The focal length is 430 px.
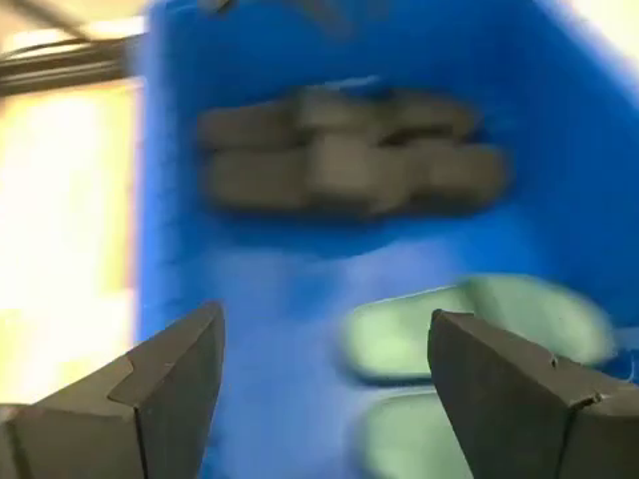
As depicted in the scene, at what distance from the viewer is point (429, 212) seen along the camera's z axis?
54.4cm

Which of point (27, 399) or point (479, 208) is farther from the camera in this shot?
point (479, 208)

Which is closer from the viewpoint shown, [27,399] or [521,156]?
[27,399]

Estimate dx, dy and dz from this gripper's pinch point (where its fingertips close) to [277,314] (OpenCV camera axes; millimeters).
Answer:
(-49, 65, 370)

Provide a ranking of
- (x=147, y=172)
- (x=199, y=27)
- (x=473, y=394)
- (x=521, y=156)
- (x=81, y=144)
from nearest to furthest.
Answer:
(x=473, y=394), (x=147, y=172), (x=199, y=27), (x=521, y=156), (x=81, y=144)

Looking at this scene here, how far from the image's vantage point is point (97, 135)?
2.060 feet

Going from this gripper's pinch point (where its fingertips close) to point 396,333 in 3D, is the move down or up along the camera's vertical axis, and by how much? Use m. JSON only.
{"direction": "down", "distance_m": 0.076}

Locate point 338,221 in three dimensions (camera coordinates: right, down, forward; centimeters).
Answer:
(2.3, -2.3, 55.1)

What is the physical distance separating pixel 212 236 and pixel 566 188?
404 mm

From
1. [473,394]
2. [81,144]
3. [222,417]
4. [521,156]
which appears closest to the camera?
[473,394]

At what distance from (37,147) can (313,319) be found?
0.493 m

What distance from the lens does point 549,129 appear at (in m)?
0.495

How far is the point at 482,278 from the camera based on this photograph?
1.479ft

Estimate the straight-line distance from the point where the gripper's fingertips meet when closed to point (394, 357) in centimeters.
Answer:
34.3

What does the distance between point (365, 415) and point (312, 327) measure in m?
0.109

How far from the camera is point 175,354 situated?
72 mm

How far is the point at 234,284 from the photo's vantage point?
49.9cm

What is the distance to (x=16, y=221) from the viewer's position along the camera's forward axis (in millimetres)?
540

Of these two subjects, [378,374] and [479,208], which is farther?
[479,208]

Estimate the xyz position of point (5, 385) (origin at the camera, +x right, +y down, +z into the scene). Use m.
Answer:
(-0.336, 0.156, 0.430)

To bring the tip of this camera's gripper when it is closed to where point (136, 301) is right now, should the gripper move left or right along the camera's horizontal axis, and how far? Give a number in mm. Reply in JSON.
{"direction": "left", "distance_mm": 120}

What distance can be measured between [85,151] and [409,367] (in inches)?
21.08

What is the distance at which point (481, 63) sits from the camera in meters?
0.589

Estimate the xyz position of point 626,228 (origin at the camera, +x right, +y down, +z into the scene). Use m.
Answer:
(0.279, -0.010, 0.416)

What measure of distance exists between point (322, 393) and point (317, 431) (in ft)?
0.122

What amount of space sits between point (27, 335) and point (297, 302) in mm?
309

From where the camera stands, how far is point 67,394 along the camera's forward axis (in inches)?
2.31
